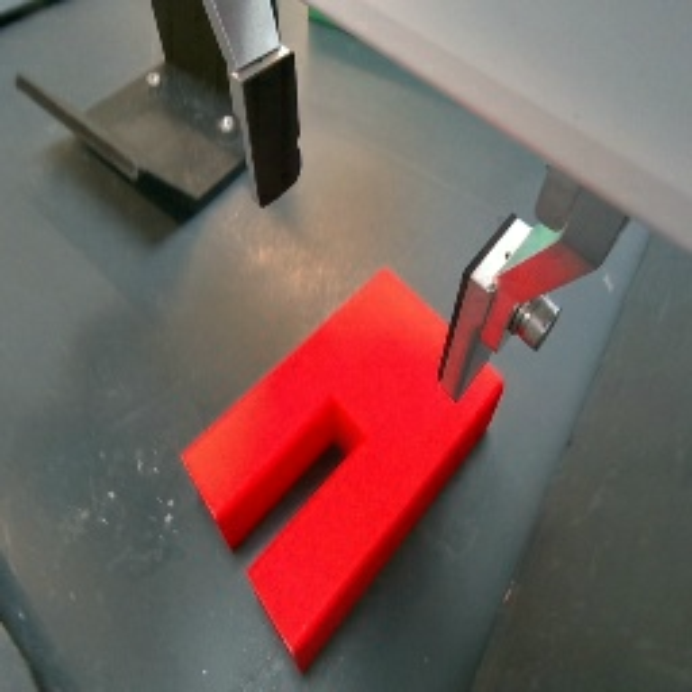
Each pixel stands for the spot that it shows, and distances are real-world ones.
[request] Calculate the distance from the spot at pixel (x=271, y=177) to the spot at pixel (x=382, y=225). Roughly is fine.
[reply] about 84 millimetres
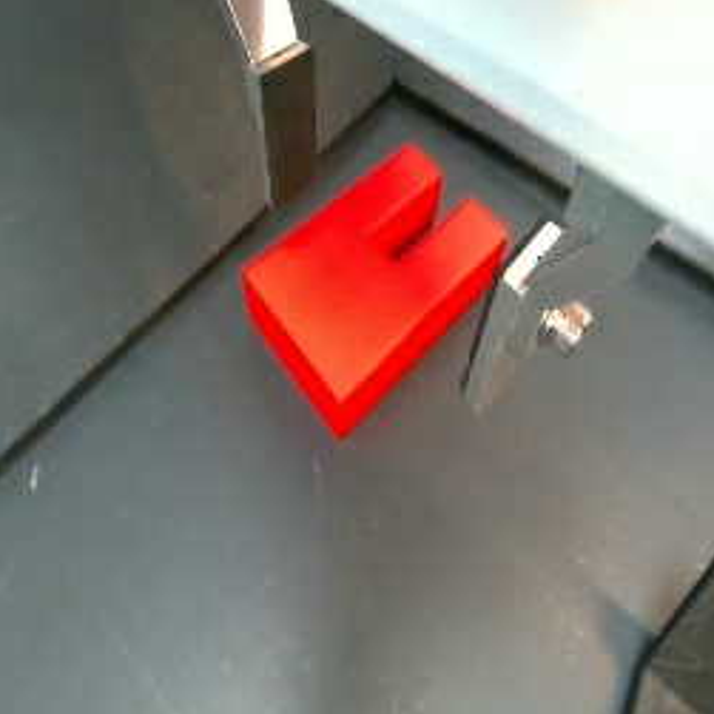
[request] Calculate the distance from the spot at pixel (x=300, y=302) to the spot at pixel (x=354, y=277). Roughly is fine.
[reply] about 24 millimetres
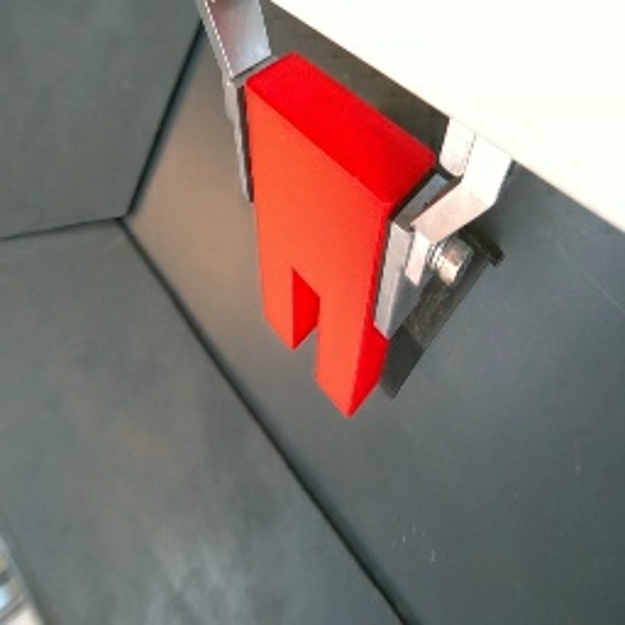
[request] Calculate the distance from the spot at pixel (x=496, y=279) to the spot at pixel (x=186, y=472). Roughly is fine.
[reply] about 285 millimetres
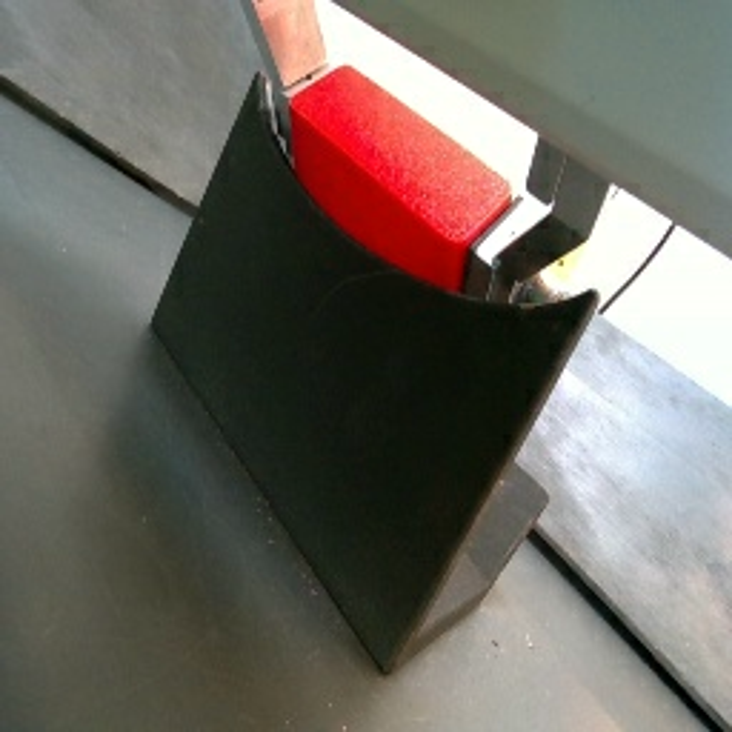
[request] Calculate the distance from the spot at pixel (x=112, y=90) to the spot at pixel (x=704, y=270). Roughly is fine.
[reply] about 572 millimetres
